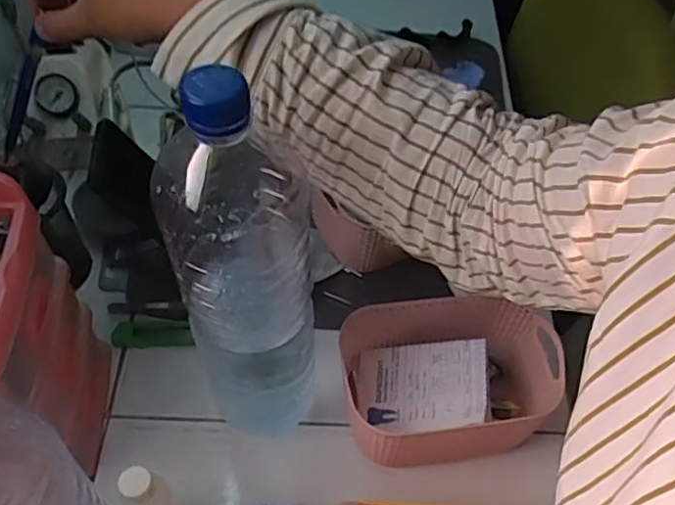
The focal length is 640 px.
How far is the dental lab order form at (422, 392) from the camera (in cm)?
53.0
